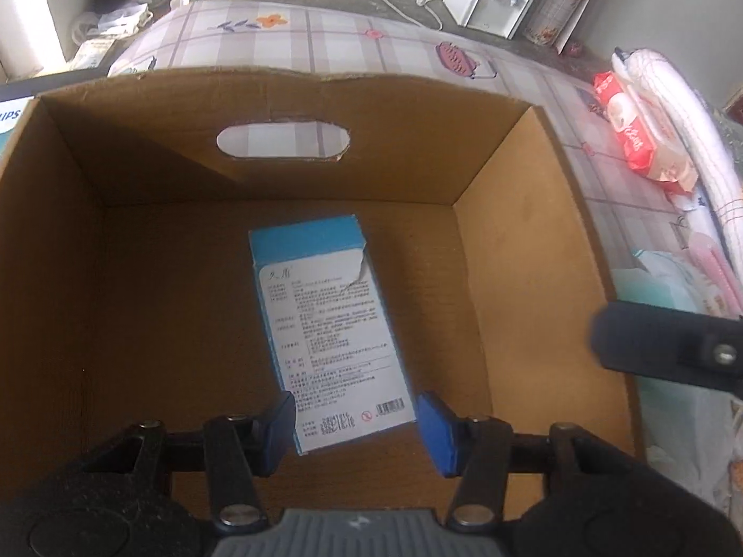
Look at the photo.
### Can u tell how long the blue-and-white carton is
About 12.7 cm.

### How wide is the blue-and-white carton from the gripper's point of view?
About 6.6 cm.

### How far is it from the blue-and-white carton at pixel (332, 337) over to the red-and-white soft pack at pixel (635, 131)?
About 45.1 cm.

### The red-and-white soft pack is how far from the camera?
About 36.2 cm.

